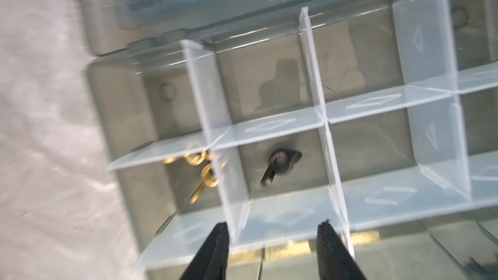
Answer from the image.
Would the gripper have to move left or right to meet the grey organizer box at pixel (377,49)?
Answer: right
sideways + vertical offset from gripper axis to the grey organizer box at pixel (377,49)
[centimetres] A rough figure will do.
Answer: 8 right, 5 up
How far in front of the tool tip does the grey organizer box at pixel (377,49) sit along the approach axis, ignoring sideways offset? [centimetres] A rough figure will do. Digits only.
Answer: 12
